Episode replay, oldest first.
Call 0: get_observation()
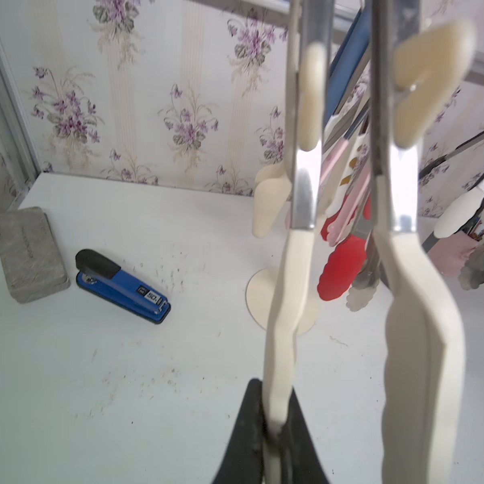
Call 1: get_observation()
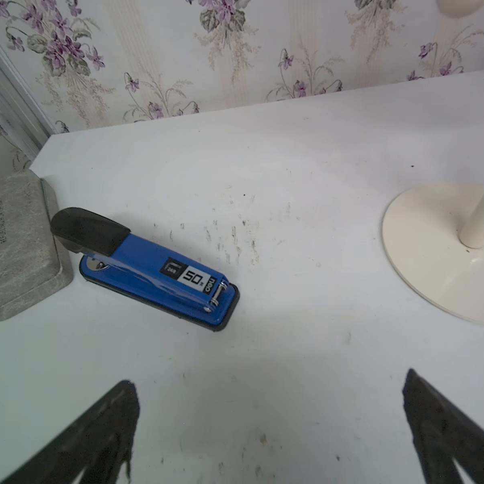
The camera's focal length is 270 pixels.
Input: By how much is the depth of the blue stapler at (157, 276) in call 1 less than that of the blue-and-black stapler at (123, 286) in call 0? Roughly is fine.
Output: 21 centimeters
